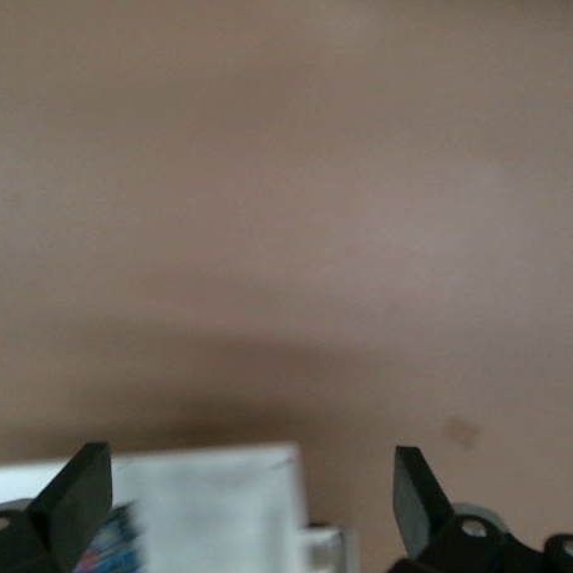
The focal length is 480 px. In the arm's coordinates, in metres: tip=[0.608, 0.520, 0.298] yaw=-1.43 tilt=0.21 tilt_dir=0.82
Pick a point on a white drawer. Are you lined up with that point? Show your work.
White drawer: pixel (212, 503)
Spot straight below the gripper: (316, 355)
Error right in the picture: about -0.042 m
Error up in the picture: about -0.055 m
Picture right, in the arm's axes = (cos(yaw), sin(yaw)) = (cos(-1.43), sin(-1.43)) = (0.140, -0.990)
Picture up, in the arm's axes = (-sin(yaw), cos(yaw)) = (0.990, 0.140)
Move = error right * picture right + error up * picture up = -0.042 * (0.140, -0.990) + (-0.055) * (0.990, 0.140) = (-0.060, 0.034) m
New position = tip + move = (0.608, 0.520) + (-0.060, 0.034) = (0.548, 0.554) m
Length of the move = sqrt((-0.060)^2 + 0.034^2) = 0.069 m
Lined up (within 0.02 m)? 0.069 >= 0.02, so no
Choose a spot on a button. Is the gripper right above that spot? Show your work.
Button: pixel (118, 539)
Spot straight below the gripper: (316, 355)
Error right in the picture: about -0.092 m
Error up in the picture: about -0.073 m
Picture right, in the arm's axes = (cos(yaw), sin(yaw)) = (cos(-1.43), sin(-1.43)) = (0.140, -0.990)
Picture up, in the arm's axes = (-sin(yaw), cos(yaw)) = (0.990, 0.140)
Move = error right * picture right + error up * picture up = -0.092 * (0.140, -0.990) + (-0.073) * (0.990, 0.140) = (-0.085, 0.081) m
New position = tip + move = (0.608, 0.520) + (-0.085, 0.081) = (0.523, 0.601) m
Length of the move = sqrt((-0.085)^2 + 0.081^2) = 0.117 m
Lined up (within 0.02 m)? 0.117 >= 0.02, so no
